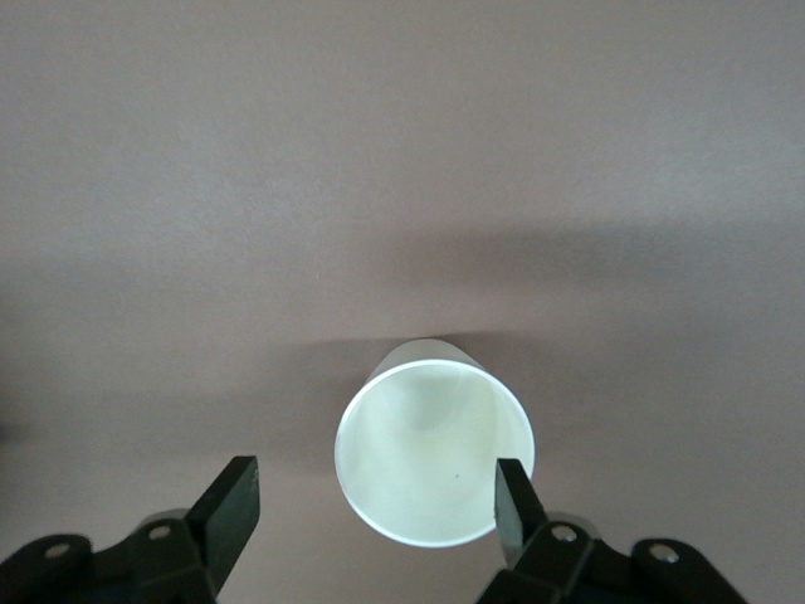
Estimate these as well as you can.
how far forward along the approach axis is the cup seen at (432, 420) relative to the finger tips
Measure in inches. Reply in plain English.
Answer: Along the tool axis, the cup seen at (432, 420) sits beyond the tool tip by 4.2 inches.
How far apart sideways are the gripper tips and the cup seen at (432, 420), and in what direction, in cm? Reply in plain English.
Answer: The lateral shift required before the jaws line up with the cup seen at (432, 420) is 2.4 centimetres to the right.
